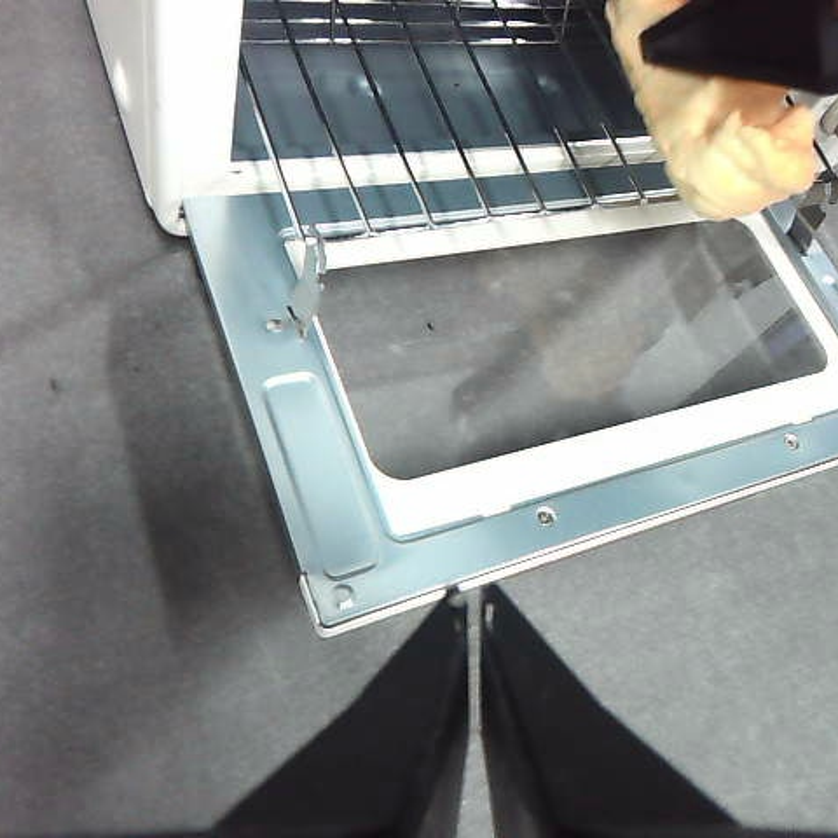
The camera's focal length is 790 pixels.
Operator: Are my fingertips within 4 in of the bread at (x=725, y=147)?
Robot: No.
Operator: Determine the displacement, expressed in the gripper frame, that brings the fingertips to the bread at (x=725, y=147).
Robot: 3.6 in right, 2.5 in up and 7.6 in forward.
